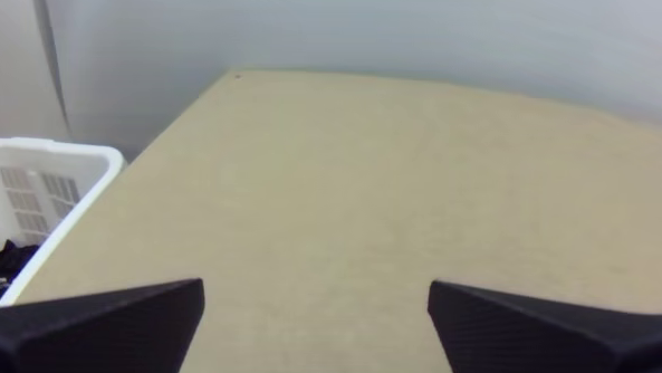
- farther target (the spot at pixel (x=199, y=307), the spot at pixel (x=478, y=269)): The spot at pixel (x=478, y=269)
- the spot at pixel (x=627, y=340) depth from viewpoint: 4 cm
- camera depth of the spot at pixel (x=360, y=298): 22 cm
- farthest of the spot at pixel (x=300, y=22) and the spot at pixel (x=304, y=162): The spot at pixel (x=300, y=22)
